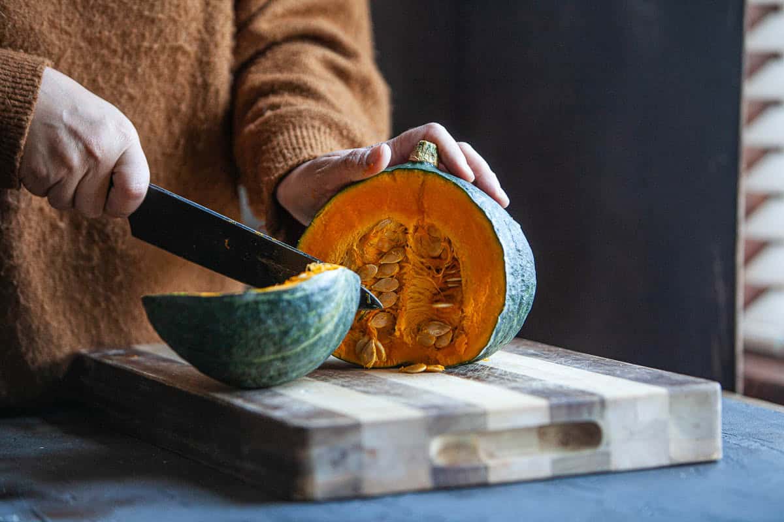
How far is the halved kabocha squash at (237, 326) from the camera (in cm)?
133.3
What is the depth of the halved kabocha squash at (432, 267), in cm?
144.6
